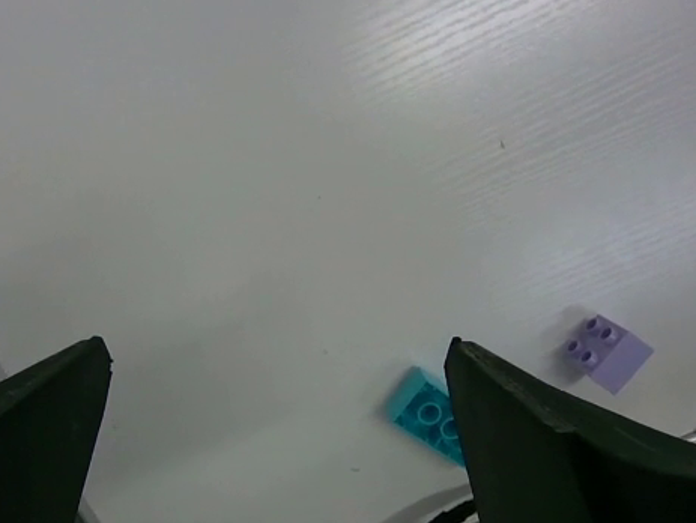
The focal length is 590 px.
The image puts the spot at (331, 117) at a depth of 30.6 centimetres.
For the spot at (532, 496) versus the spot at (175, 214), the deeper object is the spot at (175, 214).
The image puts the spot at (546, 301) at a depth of 34.0 centimetres.
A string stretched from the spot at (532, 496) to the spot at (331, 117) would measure 24.0 centimetres.
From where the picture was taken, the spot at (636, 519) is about 6.8 centimetres away.
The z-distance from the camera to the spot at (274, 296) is 32.2 centimetres.
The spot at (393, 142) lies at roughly 31.2 centimetres from the camera.
